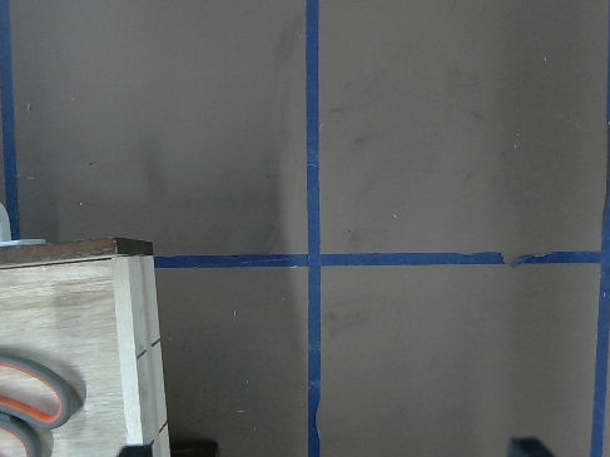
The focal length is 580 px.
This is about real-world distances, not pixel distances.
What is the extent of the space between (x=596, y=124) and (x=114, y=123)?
38.2 cm

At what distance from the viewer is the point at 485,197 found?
473 mm

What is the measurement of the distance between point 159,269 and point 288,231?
110mm

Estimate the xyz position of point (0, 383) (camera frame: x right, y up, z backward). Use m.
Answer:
(-0.192, -0.098, -0.356)

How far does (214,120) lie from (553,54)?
27.0 centimetres

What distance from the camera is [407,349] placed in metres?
0.481

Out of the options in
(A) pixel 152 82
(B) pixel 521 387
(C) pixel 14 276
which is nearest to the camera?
(C) pixel 14 276

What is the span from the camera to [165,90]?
0.457 m

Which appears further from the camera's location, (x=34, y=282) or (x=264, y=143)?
(x=264, y=143)

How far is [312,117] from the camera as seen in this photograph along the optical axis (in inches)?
18.22

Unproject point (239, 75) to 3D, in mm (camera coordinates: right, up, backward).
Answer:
(-51, 120, -458)

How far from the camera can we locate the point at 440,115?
466mm

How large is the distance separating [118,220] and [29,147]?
9.1 cm

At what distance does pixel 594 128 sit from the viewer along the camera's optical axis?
0.470 metres

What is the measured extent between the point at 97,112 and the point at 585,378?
1.489 feet

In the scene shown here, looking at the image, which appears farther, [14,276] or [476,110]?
[476,110]

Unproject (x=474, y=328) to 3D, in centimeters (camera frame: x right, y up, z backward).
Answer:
(13.9, -8.2, -48.2)

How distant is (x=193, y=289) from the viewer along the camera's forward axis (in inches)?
18.57

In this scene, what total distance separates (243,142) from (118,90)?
0.106m

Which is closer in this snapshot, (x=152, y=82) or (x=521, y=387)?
(x=152, y=82)

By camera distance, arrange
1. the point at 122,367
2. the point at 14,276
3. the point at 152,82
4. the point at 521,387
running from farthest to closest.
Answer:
the point at 521,387 > the point at 152,82 > the point at 14,276 > the point at 122,367

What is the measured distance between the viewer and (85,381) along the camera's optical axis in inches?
14.12

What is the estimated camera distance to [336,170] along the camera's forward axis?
0.467 meters
